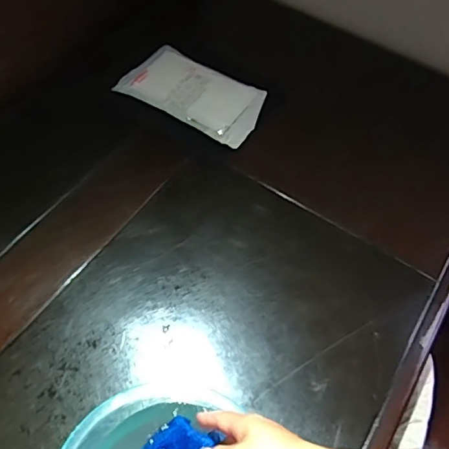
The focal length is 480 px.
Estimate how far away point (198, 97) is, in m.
0.747
